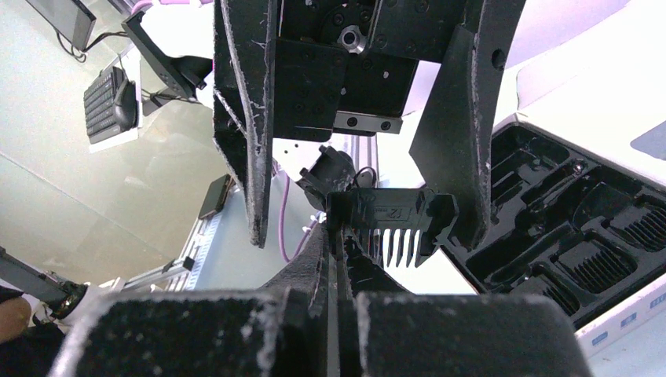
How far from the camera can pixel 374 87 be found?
0.178m

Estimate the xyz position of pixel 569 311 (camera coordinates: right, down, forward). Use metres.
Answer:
(0.214, 0.111, 0.305)

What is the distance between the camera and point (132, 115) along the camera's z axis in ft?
2.339

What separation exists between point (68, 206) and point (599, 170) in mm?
1739

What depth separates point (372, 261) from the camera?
3.79 inches

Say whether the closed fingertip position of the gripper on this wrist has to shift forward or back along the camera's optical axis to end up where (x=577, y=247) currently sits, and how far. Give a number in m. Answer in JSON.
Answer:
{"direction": "forward", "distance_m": 0.184}

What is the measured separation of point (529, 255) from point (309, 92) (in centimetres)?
31.6

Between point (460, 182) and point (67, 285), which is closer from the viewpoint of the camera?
point (460, 182)

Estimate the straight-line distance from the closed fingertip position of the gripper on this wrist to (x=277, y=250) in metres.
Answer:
0.552

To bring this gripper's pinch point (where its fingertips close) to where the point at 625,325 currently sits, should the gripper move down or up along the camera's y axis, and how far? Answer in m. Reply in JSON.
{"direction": "down", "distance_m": 0.103}

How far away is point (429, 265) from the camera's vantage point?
47.1cm

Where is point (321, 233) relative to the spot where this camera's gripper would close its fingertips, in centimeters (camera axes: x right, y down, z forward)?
(-0.5, -0.1, -2.4)

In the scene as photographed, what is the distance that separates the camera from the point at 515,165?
1.450ft

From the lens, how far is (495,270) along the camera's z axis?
1.208 feet

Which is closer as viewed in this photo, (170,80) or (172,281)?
(170,80)

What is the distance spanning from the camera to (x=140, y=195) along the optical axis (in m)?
1.515

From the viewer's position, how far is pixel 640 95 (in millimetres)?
431

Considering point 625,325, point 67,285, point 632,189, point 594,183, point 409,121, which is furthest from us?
point 67,285

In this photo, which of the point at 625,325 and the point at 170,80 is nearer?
the point at 625,325

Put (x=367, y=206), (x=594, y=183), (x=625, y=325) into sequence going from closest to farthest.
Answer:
(x=367, y=206) → (x=625, y=325) → (x=594, y=183)

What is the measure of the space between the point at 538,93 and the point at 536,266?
13.32 inches

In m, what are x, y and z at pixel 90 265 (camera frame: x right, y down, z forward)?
(-1.099, 0.336, 1.500)

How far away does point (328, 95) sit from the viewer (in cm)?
16.5

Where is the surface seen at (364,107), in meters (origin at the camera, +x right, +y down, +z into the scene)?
(0.015, -0.045, 0.184)

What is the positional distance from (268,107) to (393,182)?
1.713ft

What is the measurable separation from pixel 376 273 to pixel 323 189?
16.61 inches

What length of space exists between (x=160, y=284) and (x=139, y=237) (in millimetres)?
819
